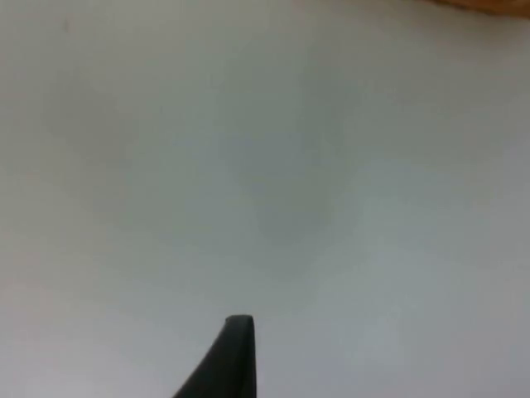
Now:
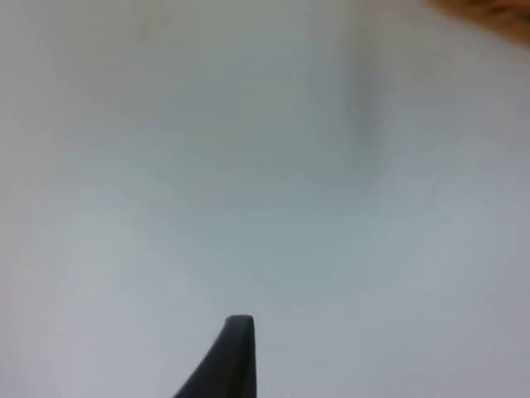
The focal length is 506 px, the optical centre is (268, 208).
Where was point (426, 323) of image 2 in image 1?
[355, 282]
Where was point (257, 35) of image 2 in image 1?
[172, 34]
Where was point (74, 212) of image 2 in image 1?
[9, 206]
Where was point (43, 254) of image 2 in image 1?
out of view
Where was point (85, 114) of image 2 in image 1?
[19, 113]
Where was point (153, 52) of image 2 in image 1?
[80, 54]
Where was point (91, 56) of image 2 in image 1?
[24, 62]
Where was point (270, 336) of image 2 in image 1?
[210, 312]
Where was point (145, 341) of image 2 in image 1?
[85, 331]
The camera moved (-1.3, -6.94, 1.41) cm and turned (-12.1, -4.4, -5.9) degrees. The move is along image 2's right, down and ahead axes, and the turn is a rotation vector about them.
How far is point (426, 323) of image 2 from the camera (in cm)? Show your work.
Same point in image 1: (355, 282)
Lens distortion: small
With the camera's turn undone = (355, 282) rotated by (12.1, 4.4, 5.9) degrees = (392, 186)
Shift in y = 186 - 323 = -137 px
Pixels from centre = 186 - 208 = -22 px
Depth = (focal length * move down - pixels from centre * move ahead) / shift = (506 * (-6.94) - (-22) * 1.41) / (-137) = (-3511.64 - (-31.02)) / (-137) = -3480.62 / (-137) = 25.4 cm
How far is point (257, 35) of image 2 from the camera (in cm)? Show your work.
Same point in image 1: (172, 34)
Lens distortion: small
With the camera's turn undone = (172, 34) rotated by (12.1, 4.4, 5.9) degrees = (230, -102)
Shift in y = -102 - 35 = -137 px
Pixels from centre = -102 - 208 = -310 px
Depth = (focal length * move down - pixels from centre * move ahead) / shift = (506 * (-6.94) - (-310) * 1.41) / (-137) = (-3511.64 - (-437.1)) / (-137) = -3074.54 / (-137) = 22.4 cm
